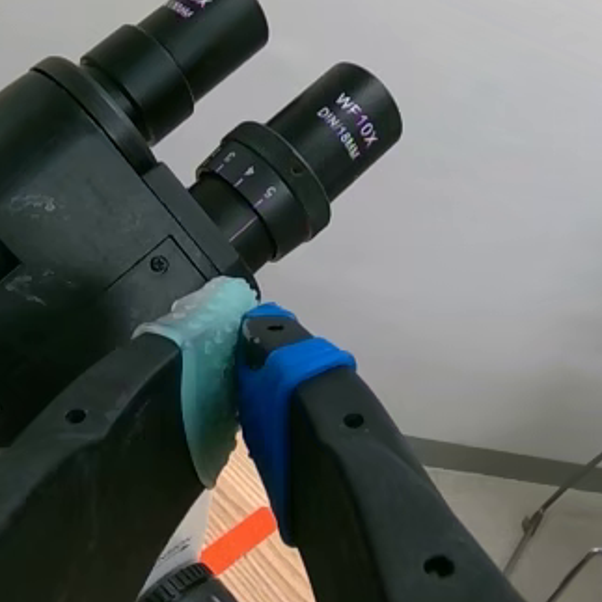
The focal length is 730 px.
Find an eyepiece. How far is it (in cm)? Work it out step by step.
Position in the image: (159, 64)
Edges: (153, 13), (213, 87)
Apparent size = √((213 - 153)² + (87 - 13)²) = 95 px
Real size ≈ 2.5 cm
Distance = focal length · real size / apparent size = 730 · 2.5 / 95 = 19.2 cm
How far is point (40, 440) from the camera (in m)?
0.08
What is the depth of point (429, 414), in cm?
147.8
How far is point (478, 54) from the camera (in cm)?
99.8
